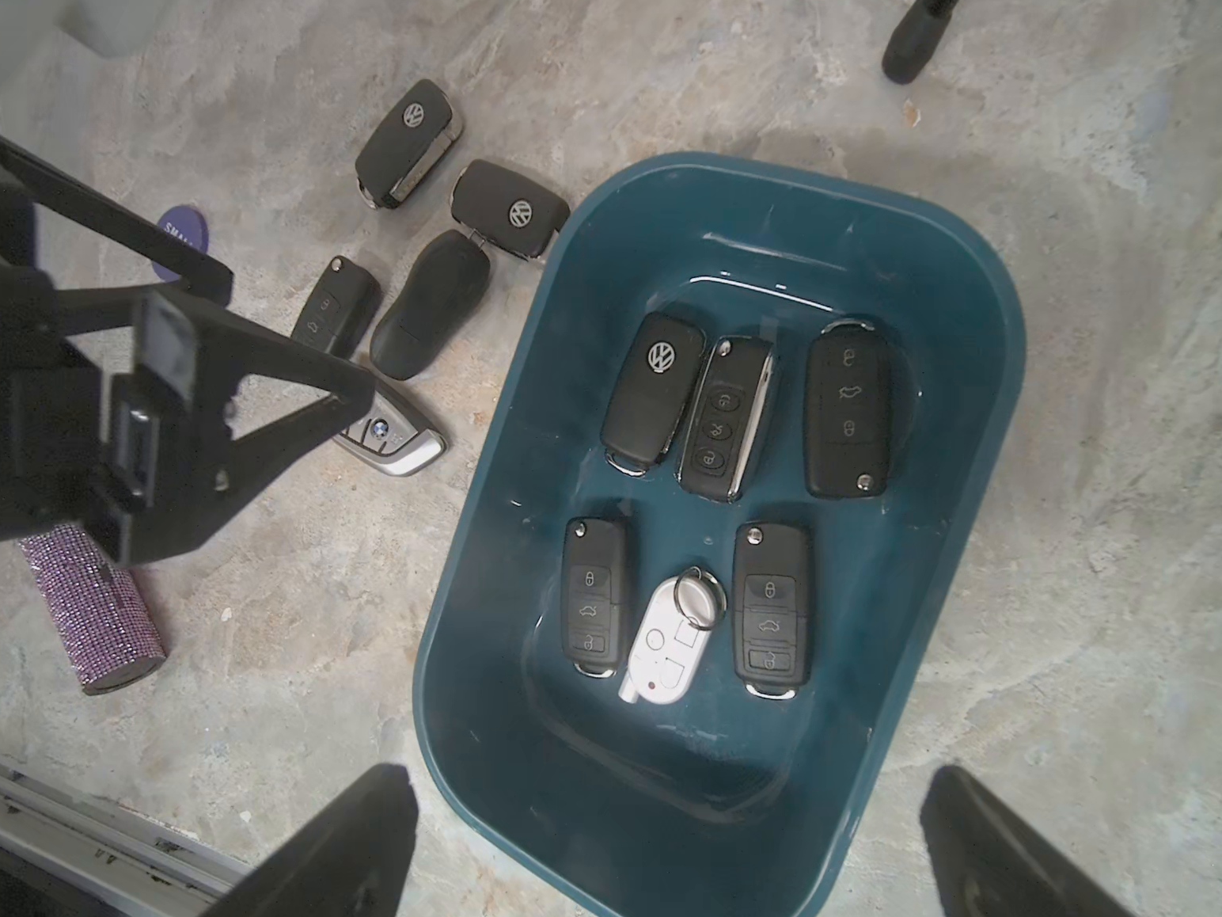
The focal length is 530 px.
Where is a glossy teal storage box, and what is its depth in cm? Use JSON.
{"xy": [682, 813], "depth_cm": 23.6}
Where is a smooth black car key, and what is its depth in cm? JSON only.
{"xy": [593, 579], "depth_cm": 24.2}
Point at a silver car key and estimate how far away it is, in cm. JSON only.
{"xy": [397, 440], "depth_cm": 28.9}
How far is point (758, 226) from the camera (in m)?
0.211
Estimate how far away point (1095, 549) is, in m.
0.208
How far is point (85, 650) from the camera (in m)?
0.314
